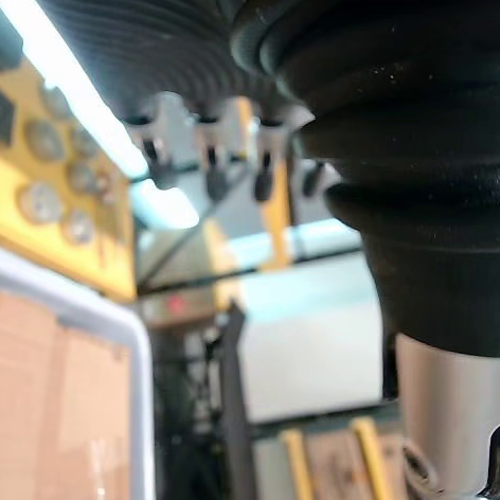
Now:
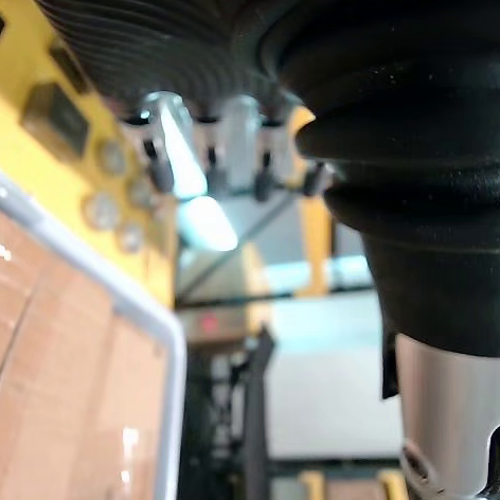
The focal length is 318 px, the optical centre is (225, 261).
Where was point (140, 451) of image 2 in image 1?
[110, 459]
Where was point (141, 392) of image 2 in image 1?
[104, 399]
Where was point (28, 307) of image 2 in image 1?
out of view
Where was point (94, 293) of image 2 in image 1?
[34, 311]
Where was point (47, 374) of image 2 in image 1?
out of view
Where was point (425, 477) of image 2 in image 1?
on the gripper
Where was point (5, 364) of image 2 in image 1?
out of view
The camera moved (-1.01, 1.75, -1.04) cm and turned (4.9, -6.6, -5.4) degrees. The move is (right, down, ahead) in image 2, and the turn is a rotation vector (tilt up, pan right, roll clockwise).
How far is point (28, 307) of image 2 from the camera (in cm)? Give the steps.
Same point in image 1: out of view, so can't triangulate
Estimated depth ≈ 17.4 cm
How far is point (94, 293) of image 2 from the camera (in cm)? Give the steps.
Same point in image 1: (34, 311)
Lens distortion: small
With the camera's turn undone = (34, 311) rotated by (-4.9, 6.6, 5.4) degrees = (74, 320)
Parallax in y = 320 − 293 = 27 px
Pixels from centre = 320 − 261 = 59 px
Depth = (focal length × move down − pixels from centre × move ahead) ÷ parallax = (318 × 1.75 − 59 × (-1.04)) ÷ 27 = (556.5 − (-61.36)) ÷ 27 = 617.86 ÷ 27 = 22.9 cm
